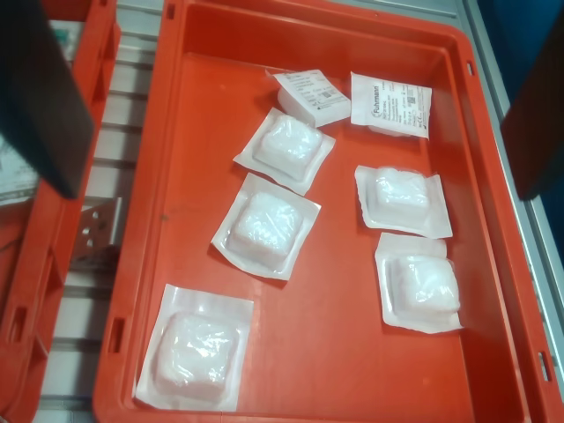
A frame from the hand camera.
1. Could you work out the distance between the point at [377, 383] and the point at [510, 333], in cm?
about 10.5 cm
2. Measure the point at [171, 56] to the point at [329, 204], straight line. [cm]
about 18.7 cm
3. Is it the case that the point at [70, 33] is closer to the camera than the point at [160, 182]?
no
4. Not the pixel distance, the real one: how far is the point at [70, 33] from the point at [219, 347], in cm?
about 31.7 cm
